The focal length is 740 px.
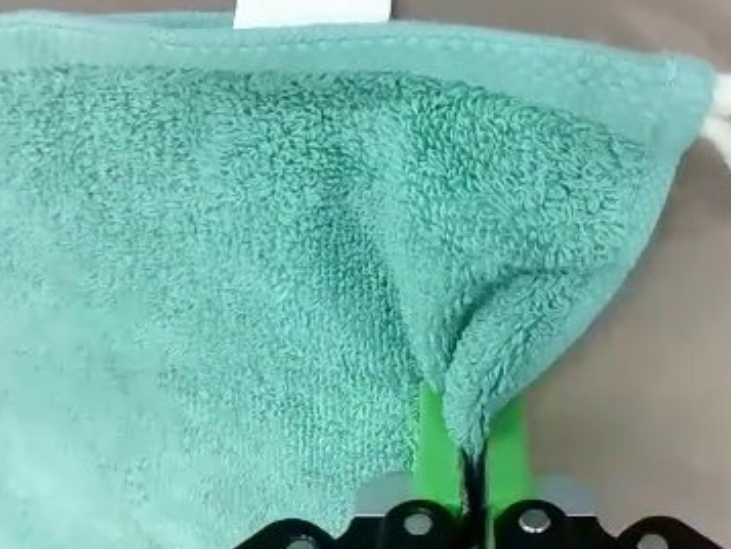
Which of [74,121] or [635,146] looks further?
[74,121]

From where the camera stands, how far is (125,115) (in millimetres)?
140

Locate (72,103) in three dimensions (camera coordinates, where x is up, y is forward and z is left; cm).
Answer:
(3.4, 14.2, 6.1)

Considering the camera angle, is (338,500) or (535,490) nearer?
(535,490)

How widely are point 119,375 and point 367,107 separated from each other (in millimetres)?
91

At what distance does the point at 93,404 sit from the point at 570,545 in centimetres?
12.6

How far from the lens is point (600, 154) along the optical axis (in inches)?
4.46

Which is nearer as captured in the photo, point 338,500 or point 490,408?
point 490,408

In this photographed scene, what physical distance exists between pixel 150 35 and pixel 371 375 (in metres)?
0.078

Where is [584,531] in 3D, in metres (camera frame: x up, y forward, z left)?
(-0.038, 0.101, -0.031)

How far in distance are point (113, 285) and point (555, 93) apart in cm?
10.4

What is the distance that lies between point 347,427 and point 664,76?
9.4 cm

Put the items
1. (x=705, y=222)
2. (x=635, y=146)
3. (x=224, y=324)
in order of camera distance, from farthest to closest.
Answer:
(x=224, y=324)
(x=705, y=222)
(x=635, y=146)

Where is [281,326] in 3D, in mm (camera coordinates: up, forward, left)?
(-11, 150, 17)

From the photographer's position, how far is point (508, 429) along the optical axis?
127mm

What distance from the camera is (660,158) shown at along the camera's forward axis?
11.1 cm

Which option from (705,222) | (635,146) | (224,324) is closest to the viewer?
(635,146)

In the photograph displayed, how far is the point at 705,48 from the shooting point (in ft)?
0.397

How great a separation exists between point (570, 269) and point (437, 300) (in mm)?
24

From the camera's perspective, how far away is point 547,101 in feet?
0.367

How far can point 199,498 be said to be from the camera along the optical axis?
175 millimetres

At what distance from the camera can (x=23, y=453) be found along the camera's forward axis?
0.631 ft

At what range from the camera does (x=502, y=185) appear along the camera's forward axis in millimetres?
121
